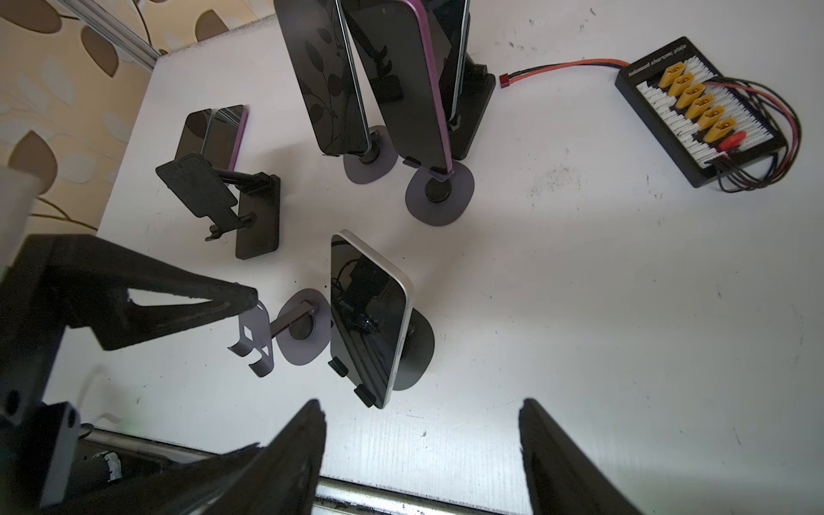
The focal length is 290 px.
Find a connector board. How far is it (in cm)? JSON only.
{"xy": [705, 122], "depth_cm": 26.7}
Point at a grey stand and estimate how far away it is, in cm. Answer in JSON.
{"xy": [436, 201], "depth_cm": 34.8}
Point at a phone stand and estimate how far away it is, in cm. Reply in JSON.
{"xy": [195, 181], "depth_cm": 34.6}
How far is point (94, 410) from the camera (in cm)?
44.2
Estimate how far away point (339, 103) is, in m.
0.313
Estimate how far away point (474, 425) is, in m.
0.277
